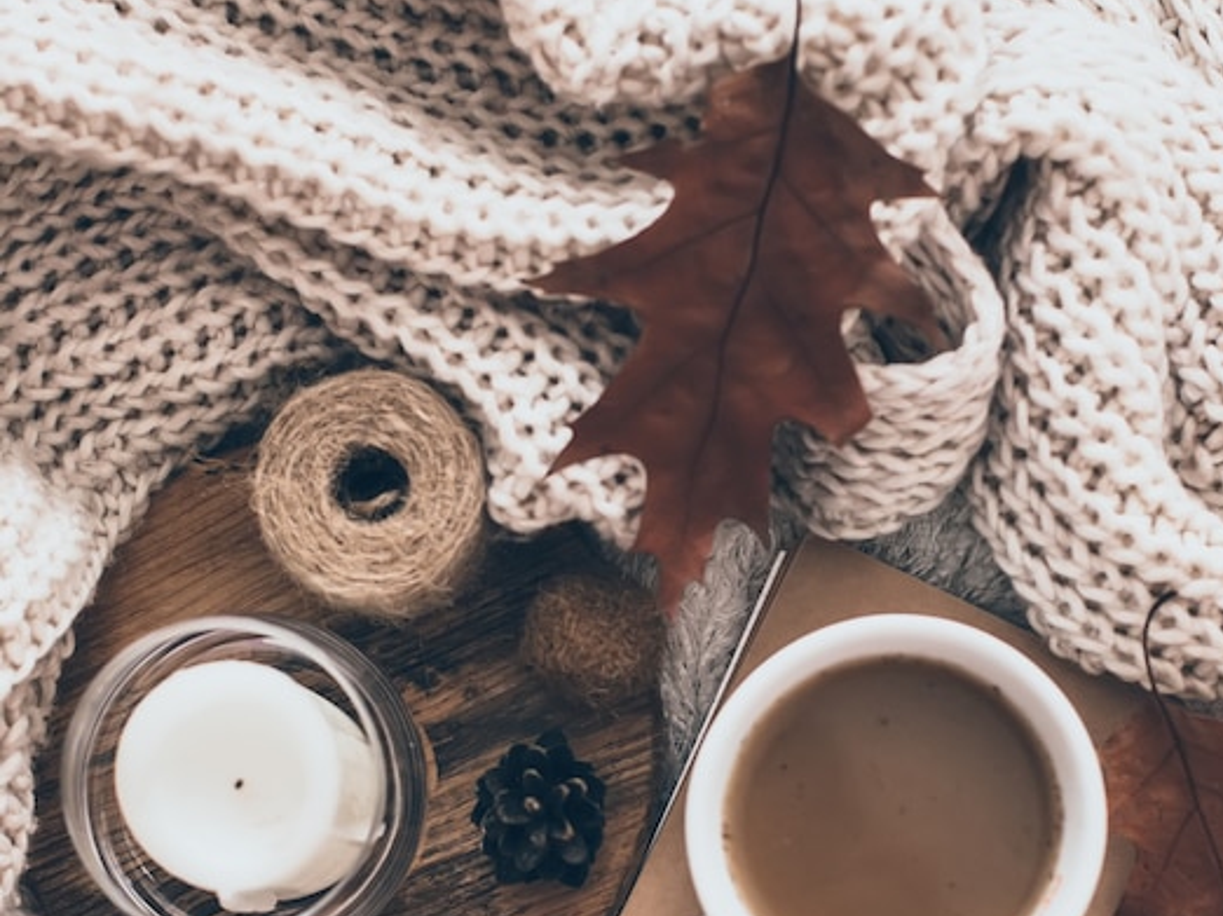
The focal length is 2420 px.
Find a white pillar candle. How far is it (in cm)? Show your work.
Pixel: (247, 783)
Edges: (125, 725), (364, 842)
Span in pixels = sqrt((364 - 125)^2 + (842 - 725)^2) = 266 px
Actual span: about 6.5 cm
Distance = focal length * actual span / span in pixels = 2420 * 6.5 / 266 = 59.1 cm
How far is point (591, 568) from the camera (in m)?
0.63
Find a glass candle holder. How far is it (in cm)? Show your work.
Pixel: (244, 748)
Edges: (71, 725), (413, 851)
Span in pixels = sqrt((413 - 71)^2 + (851 - 725)^2) = 364 px
Actual span: about 9.1 cm
Distance = focal length * actual span / span in pixels = 2420 * 9.1 / 364 = 60.5 cm
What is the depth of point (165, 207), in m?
0.61
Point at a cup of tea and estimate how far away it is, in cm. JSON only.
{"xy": [884, 825], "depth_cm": 59.7}
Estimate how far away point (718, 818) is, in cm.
58.9
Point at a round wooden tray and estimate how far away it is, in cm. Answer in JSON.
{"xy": [451, 884], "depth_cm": 62.7}
